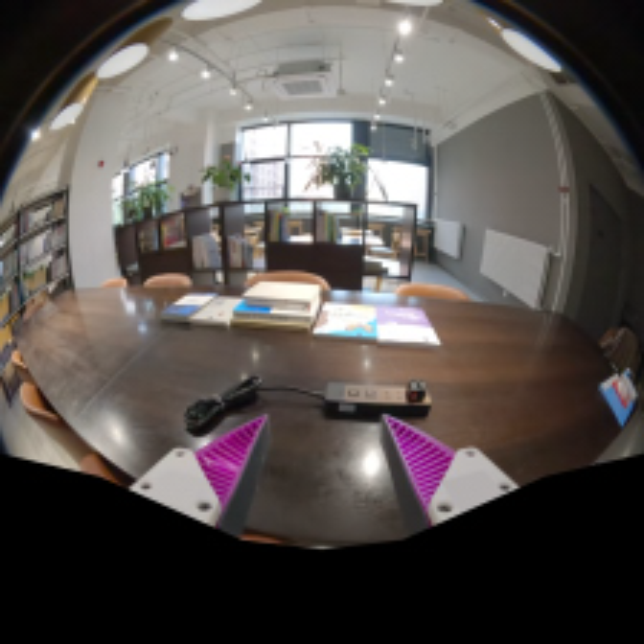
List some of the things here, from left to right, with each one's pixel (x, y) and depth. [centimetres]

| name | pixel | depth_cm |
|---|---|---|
| green potted plant | [150, 196] | 183.6 |
| wooden chair | [165, 280] | 128.9 |
| blue and white book | [182, 309] | 85.8 |
| green potted plant | [225, 176] | 191.4 |
| blue and white book | [245, 311] | 78.8 |
| stacked thick book | [283, 306] | 79.7 |
| black power strip | [340, 398] | 46.5 |
| green potted plant | [340, 168] | 168.1 |
| purple and white book | [395, 326] | 78.4 |
| wooden chair | [424, 291] | 113.6 |
| wooden chair | [424, 240] | 552.0 |
| white radiator | [447, 234] | 463.1 |
| white radiator | [518, 265] | 231.3 |

